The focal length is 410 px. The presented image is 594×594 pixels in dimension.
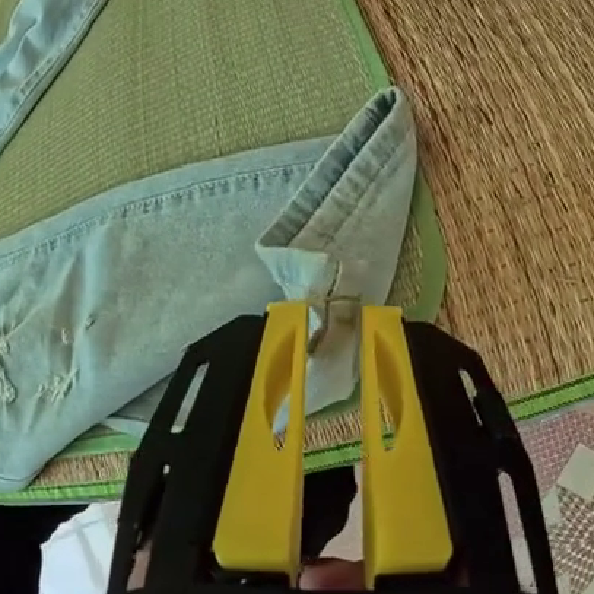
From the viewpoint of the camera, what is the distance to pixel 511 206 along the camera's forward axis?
0.24 m

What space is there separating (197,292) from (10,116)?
1.169 feet

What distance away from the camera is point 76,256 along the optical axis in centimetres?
33.0

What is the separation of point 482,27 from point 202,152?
24.5 centimetres

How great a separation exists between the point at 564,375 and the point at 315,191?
197 mm

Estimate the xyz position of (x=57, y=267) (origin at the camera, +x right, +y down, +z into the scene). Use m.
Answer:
(-0.216, -0.028, 0.336)

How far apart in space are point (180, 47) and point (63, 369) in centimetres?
30.8

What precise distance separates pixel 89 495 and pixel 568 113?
0.48 meters

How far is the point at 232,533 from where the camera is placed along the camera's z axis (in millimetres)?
61

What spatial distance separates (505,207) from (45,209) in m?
0.40

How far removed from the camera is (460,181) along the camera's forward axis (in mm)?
251

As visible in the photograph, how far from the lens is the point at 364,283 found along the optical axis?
0.810 ft

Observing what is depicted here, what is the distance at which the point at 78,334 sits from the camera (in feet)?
1.04

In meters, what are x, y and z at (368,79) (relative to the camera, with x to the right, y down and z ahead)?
(0.051, -0.165, 0.282)

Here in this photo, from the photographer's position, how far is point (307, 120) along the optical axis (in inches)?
11.40

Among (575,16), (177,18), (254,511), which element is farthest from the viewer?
(177,18)

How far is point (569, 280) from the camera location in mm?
219

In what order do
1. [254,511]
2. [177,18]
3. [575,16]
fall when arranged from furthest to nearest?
[177,18] → [575,16] → [254,511]

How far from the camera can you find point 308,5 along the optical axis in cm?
30.9

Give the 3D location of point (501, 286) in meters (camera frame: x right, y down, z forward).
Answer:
(0.126, -0.007, 0.233)

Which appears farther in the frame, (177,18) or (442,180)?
(177,18)

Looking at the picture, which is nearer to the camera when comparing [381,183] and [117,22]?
[381,183]

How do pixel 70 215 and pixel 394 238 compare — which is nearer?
pixel 394 238
